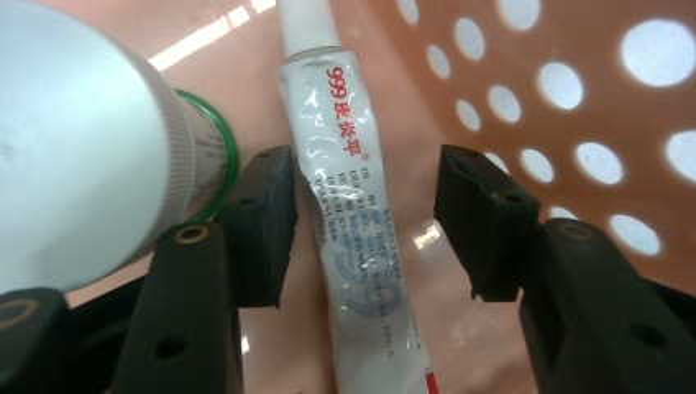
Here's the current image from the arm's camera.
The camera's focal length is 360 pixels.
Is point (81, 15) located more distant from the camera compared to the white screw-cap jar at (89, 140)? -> Yes
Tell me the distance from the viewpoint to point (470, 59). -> 0.077 m
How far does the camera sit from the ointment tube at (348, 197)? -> 0.086 m
